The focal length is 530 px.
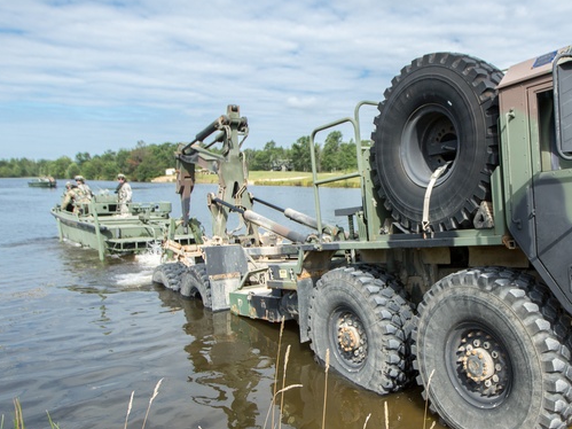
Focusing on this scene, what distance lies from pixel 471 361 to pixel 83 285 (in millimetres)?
11685

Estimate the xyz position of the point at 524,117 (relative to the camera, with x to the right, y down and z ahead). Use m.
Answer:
(1.73, -0.72, 3.63)

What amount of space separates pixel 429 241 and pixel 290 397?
2.35 m

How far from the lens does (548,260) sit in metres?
3.43

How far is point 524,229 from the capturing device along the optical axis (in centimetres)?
357

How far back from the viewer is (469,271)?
12.7ft

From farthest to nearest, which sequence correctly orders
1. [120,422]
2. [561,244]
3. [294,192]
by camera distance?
1. [294,192]
2. [120,422]
3. [561,244]

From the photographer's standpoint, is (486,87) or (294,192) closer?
(486,87)

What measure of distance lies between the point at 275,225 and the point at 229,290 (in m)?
1.40

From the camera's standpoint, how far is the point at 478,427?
144 inches

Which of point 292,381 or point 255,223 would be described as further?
point 255,223

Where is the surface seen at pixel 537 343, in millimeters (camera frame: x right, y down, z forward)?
(1676, 864, 3228)

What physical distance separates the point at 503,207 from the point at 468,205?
322mm

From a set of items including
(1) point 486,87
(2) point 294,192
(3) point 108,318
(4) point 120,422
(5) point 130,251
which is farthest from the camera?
(2) point 294,192

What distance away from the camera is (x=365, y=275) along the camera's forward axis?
516 centimetres

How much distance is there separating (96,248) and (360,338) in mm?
15691

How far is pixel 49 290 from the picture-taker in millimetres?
13009

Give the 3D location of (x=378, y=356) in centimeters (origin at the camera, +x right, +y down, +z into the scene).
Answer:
(88, 135, 485)

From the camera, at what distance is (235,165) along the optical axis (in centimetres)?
1094

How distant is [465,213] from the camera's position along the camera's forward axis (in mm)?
4031

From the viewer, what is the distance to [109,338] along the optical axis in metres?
8.42

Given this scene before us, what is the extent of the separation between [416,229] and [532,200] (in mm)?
1220

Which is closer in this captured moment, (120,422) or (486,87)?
(486,87)
